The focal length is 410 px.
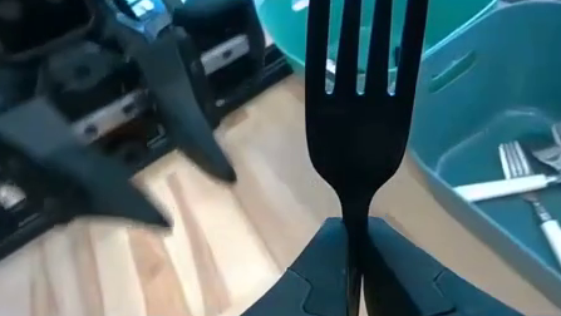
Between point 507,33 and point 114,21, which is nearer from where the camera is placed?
point 114,21

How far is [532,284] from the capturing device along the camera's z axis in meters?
0.297

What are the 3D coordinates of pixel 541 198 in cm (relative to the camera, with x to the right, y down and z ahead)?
(23.2, 3.6, 34.0)

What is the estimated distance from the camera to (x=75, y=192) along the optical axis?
186mm

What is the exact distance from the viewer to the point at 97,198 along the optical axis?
0.581 feet

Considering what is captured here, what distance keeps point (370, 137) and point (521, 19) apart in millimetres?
346

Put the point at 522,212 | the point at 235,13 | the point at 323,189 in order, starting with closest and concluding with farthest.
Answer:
the point at 235,13
the point at 522,212
the point at 323,189

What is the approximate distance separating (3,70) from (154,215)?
0.112m

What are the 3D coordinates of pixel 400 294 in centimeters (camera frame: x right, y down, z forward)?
(2.1, 2.4, 6.9)

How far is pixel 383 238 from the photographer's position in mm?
89

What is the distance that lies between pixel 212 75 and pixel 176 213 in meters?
0.315

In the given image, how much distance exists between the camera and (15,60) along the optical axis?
19.7 centimetres

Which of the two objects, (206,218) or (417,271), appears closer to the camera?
(417,271)

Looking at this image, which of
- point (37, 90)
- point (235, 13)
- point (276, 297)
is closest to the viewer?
point (276, 297)

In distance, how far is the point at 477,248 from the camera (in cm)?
34.0

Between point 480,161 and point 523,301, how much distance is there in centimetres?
14.3

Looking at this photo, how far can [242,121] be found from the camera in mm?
594

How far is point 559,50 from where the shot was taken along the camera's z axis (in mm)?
350

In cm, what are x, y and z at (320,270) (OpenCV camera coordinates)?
(0.7, 2.0, 7.4)

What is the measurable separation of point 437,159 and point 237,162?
0.253 m

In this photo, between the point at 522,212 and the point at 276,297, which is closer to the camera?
the point at 276,297

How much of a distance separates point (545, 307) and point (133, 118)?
31.5 centimetres

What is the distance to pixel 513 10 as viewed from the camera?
35.1cm
